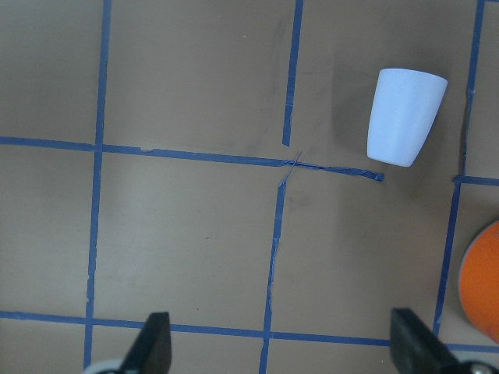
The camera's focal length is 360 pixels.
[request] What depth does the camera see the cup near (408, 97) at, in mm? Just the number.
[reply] 409
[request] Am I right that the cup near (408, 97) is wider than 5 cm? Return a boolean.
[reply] true
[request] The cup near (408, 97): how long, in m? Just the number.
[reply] 0.107
